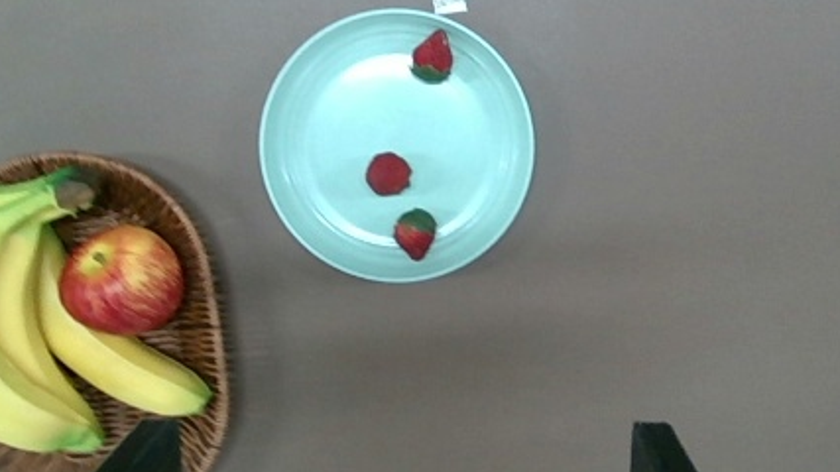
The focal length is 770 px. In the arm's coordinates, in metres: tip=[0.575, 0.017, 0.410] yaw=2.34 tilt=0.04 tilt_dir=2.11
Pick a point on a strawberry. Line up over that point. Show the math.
Strawberry: pixel (414, 231)
Where the gripper would land: (421, 180)
Gap right in the picture ~ -0.006 m
Gap up in the picture ~ -0.033 m
Picture right, in the arm's axes = (cos(yaw), sin(yaw)) = (cos(2.34), sin(2.34)) = (-0.696, 0.718)
Picture up, in the arm's axes = (-sin(yaw), cos(yaw)) = (-0.718, -0.696)
Move = gap right * picture right + gap up * picture up = -0.006 * (-0.696, 0.718) + (-0.033) * (-0.718, -0.696) = (0.028, 0.019) m
Target = tip + move = (0.575, 0.017) + (0.028, 0.019) = (0.603, 0.036) m
Distance to move = sqrt(0.028**2 + 0.019**2) = 0.034 m
Lined up before moving (within 0.02 m)? 0.034 >= 0.02, so no
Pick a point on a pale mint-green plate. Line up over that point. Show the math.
Pale mint-green plate: pixel (347, 101)
Where the gripper would land: (421, 180)
Gap right in the picture ~ -0.053 m
Gap up in the picture ~ 0.060 m
Picture right, in the arm's axes = (cos(yaw), sin(yaw)) = (cos(2.34), sin(2.34)) = (-0.696, 0.718)
Picture up, in the arm's axes = (-sin(yaw), cos(yaw)) = (-0.718, -0.696)
Move = gap right * picture right + gap up * picture up = -0.053 * (-0.696, 0.718) + 0.060 * (-0.718, -0.696) = (-0.006, -0.080) m
Target = tip + move = (0.575, 0.017) + (-0.006, -0.080) = (0.569, -0.063) m
Distance to move = sqrt((-0.006)**2 + (-0.080)**2) = 0.080 m
Lined up before moving (within 0.02 m)? 0.080 >= 0.02, so no
